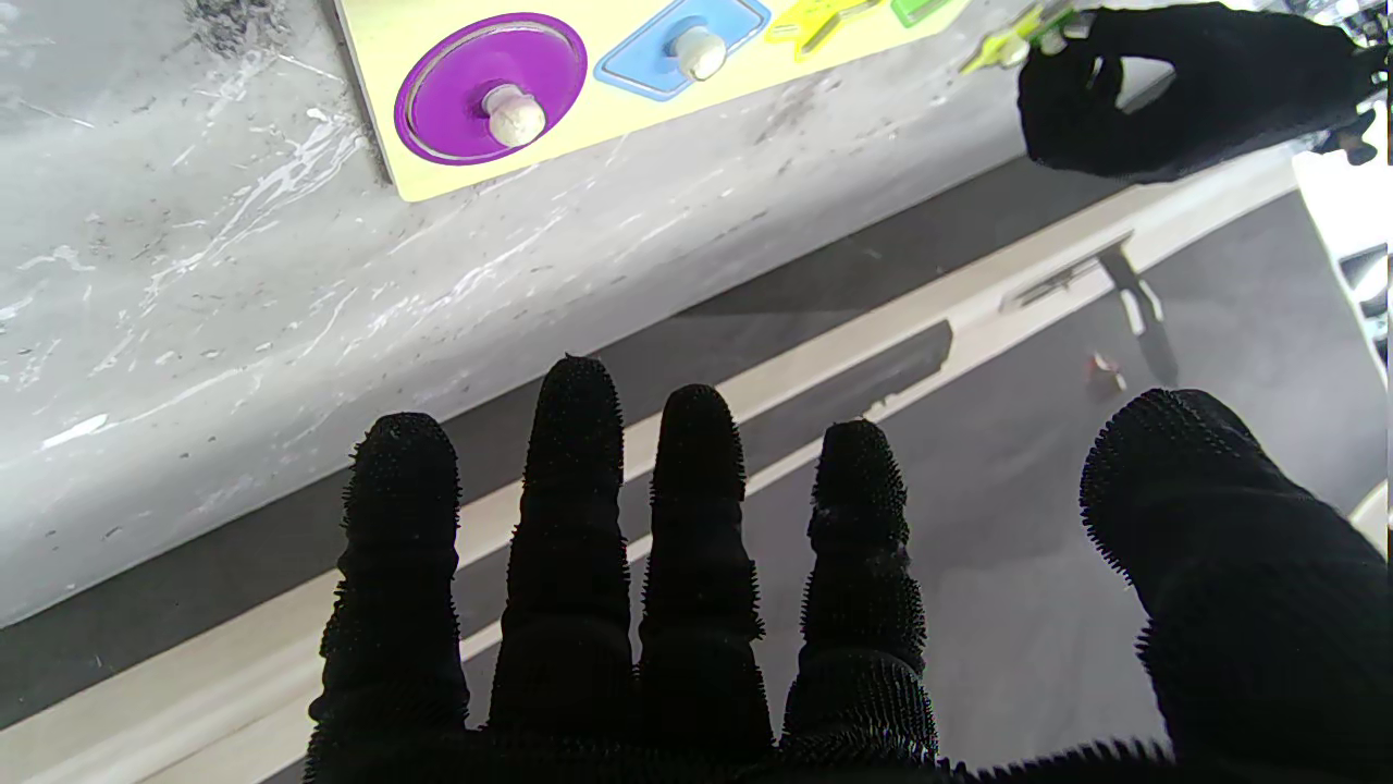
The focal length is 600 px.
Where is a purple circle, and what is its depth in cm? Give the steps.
Pixel: (519, 50)
Opposite edges: (398, 135), (582, 43)
Size in the image = sqrt((582 - 398)^2 + (135 - 43)^2) = 206 px
Actual size ≈ 4.9 cm
Distance from the camera = focal length * actual size / size in the image = 600 * 4.9 / 206 = 14.3 cm
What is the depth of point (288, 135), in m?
0.130
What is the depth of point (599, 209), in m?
0.248
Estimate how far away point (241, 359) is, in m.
0.211
